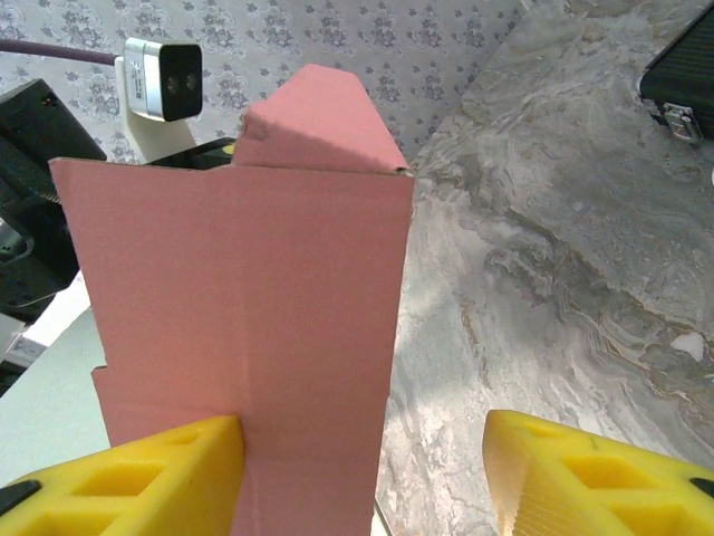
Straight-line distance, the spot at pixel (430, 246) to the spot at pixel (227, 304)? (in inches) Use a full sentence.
distance from the spot at pixel (430, 246) to the spot at pixel (227, 304) is roughly 20.7 in
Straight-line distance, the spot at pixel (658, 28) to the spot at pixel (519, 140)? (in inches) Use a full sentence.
distance from the spot at pixel (658, 28) to the spot at pixel (519, 140) is roughly 7.2 in
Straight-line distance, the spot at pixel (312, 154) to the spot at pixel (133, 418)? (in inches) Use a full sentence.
distance from the spot at pixel (312, 154) to the spot at pixel (133, 418) is roughly 2.9 in
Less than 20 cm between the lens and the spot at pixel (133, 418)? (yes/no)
yes
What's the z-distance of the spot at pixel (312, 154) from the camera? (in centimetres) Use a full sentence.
The depth of the spot at pixel (312, 154) is 7.7 cm.
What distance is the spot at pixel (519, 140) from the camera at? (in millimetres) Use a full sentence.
The spot at pixel (519, 140) is at a depth of 569 mm.
